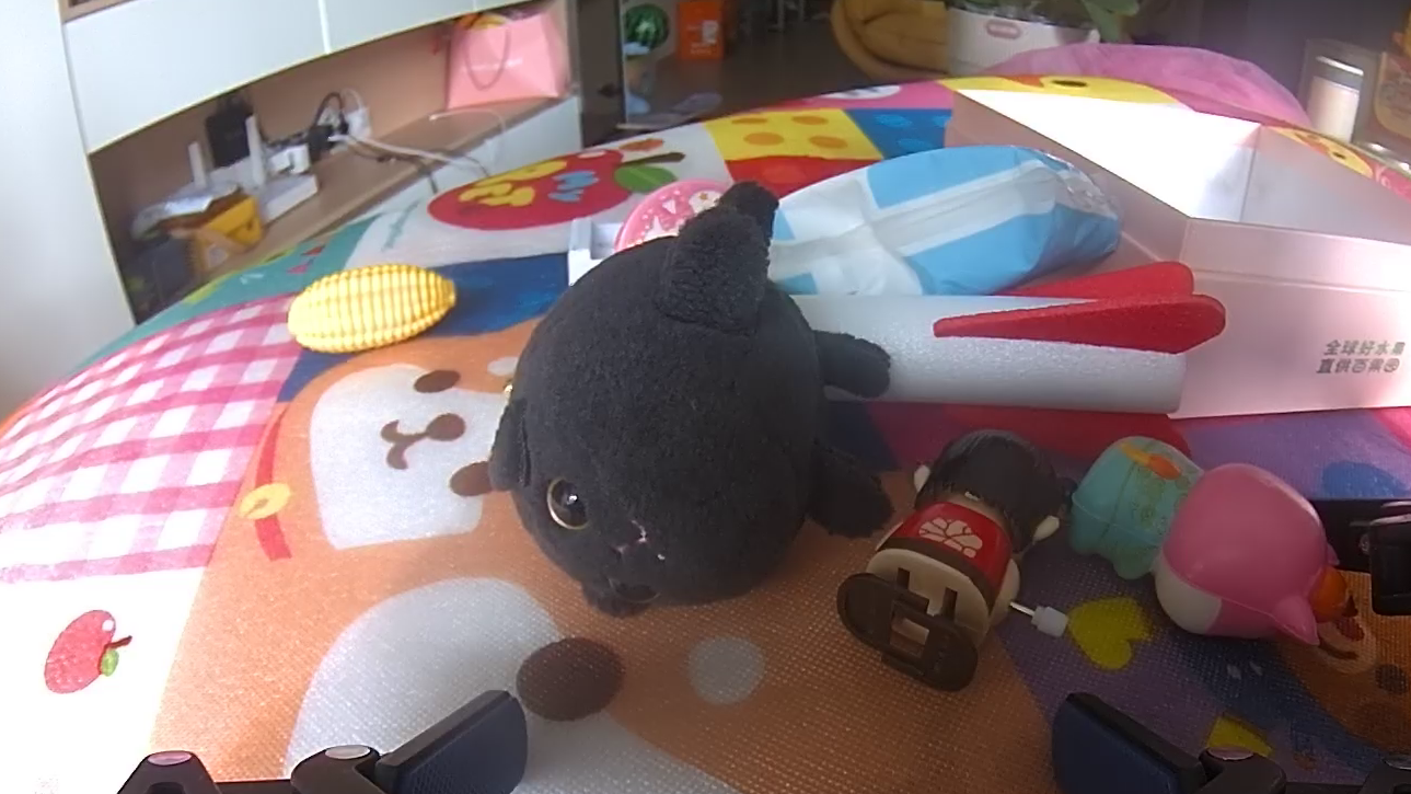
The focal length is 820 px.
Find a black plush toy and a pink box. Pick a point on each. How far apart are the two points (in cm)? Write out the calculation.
Black plush toy: pixel (660, 448), depth ≈ 14.3 cm
Pink box: pixel (1353, 295), depth ≈ 21.9 cm
Gap across the image ≈ 21.9 cm
Depth gap = 21.9 − 14.3 = 7.6 cm
Total distance = √(gap across the image² + depth gap²) = √(21.9² + 7.6²) = 23.2 cm
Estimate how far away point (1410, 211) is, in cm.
28.0
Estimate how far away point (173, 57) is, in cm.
80.5
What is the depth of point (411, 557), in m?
0.19
